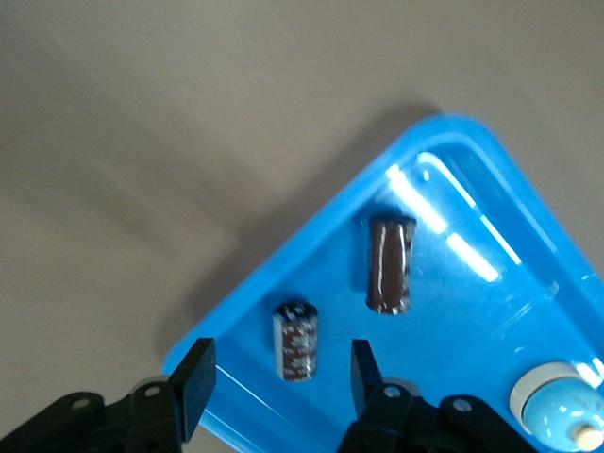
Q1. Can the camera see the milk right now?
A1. no

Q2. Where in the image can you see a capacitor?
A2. (294, 341)

